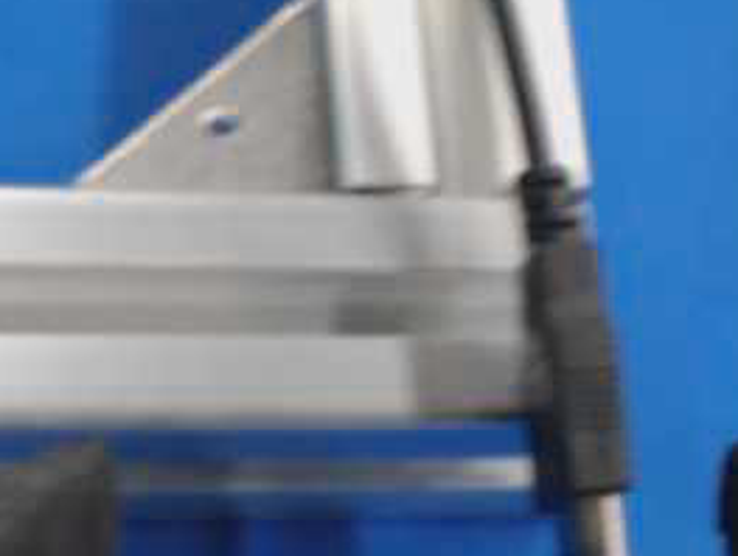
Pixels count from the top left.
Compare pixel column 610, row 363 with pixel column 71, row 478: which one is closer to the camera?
pixel column 71, row 478
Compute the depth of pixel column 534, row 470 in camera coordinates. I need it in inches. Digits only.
7.7
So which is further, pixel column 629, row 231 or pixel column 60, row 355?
pixel column 629, row 231
